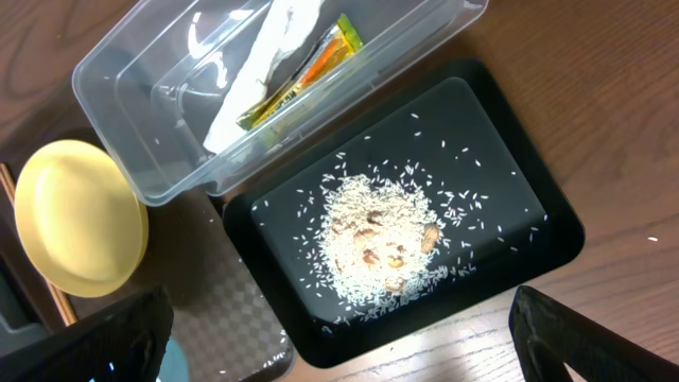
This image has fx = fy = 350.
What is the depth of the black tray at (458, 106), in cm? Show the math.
Real span ≈ 28.3 cm
Edges: (270, 305), (533, 147)
Apparent span = √((533 − 270)² + (305 − 147)²) = 307 px
Depth = focal length × real span / apparent span = 350 × 28.3 / 307 = 32.3 cm
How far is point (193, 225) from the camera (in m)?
0.383
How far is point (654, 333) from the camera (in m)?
0.290
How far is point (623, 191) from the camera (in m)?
0.281
